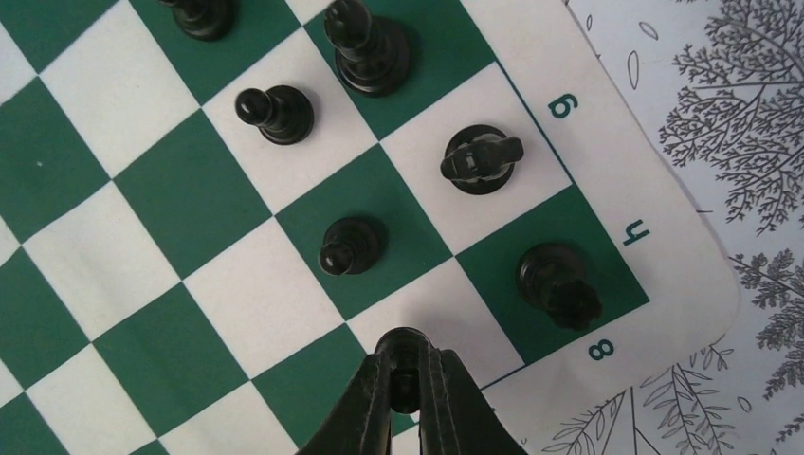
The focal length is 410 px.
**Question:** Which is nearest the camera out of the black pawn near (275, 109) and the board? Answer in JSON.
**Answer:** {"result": "black pawn"}

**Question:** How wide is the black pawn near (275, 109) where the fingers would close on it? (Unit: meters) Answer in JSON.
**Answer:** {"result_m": 0.015}

